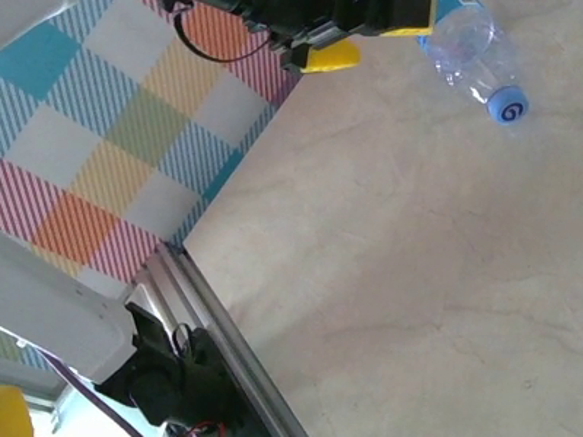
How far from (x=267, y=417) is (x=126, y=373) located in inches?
5.57

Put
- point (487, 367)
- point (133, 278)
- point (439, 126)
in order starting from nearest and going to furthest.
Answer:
1. point (487, 367)
2. point (439, 126)
3. point (133, 278)

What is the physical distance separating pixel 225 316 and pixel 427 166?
29.5cm

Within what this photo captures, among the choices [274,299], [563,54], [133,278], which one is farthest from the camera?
[133,278]

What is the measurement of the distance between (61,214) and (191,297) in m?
0.216

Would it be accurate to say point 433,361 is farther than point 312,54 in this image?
No

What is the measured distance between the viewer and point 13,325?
1.481ft

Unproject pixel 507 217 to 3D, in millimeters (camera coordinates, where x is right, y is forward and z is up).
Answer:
(180, 471, 1)

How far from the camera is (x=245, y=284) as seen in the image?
0.678 metres

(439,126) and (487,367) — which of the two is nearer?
(487,367)

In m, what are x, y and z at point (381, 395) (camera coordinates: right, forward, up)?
(0.075, 0.483, -0.148)

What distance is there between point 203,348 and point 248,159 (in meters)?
0.275

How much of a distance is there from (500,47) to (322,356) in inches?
13.30

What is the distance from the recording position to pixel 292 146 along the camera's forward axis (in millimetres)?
739

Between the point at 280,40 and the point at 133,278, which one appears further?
the point at 133,278

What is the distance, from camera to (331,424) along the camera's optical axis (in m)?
0.506

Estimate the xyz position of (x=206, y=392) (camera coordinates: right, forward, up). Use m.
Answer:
(-0.084, 0.575, -0.172)

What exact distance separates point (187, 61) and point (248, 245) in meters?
0.268

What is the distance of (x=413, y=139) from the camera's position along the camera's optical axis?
590mm

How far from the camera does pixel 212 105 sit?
2.676 feet

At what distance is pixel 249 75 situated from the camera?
823 mm

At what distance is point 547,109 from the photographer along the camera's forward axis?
19.30 inches

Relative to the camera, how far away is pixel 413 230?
53.7cm
